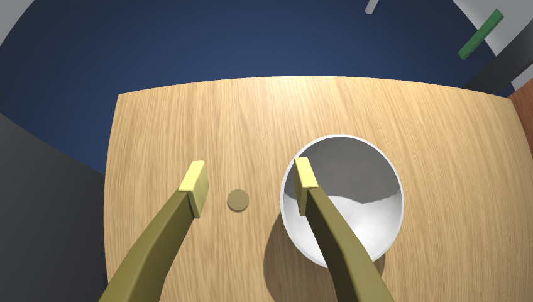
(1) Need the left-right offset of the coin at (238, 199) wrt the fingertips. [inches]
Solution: left by 0.7
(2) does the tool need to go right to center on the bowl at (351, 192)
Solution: Yes
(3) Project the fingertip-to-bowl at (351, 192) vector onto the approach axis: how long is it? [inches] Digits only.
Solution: 2.8
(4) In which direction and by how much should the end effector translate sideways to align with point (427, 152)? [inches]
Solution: right by 10.3
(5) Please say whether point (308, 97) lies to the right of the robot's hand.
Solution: Yes
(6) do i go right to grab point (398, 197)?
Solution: Yes
